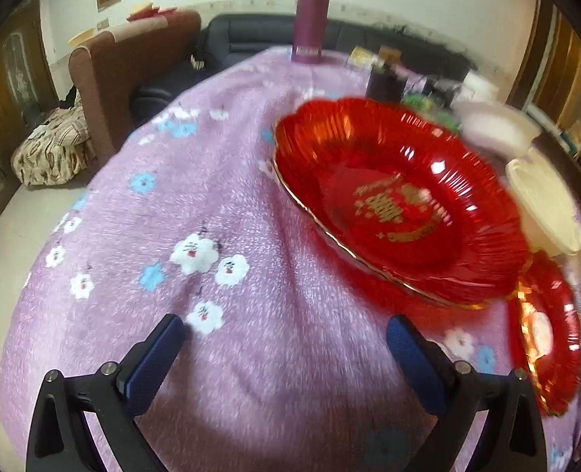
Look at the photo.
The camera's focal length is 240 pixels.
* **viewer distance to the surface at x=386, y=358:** 10.7 cm.
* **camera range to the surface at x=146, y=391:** 6.1 cm.
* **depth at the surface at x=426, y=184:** 19.4 cm.
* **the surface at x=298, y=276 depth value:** 13.2 cm.
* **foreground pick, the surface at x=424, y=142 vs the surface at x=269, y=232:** The surface at x=269, y=232.
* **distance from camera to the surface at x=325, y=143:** 18.1 cm.
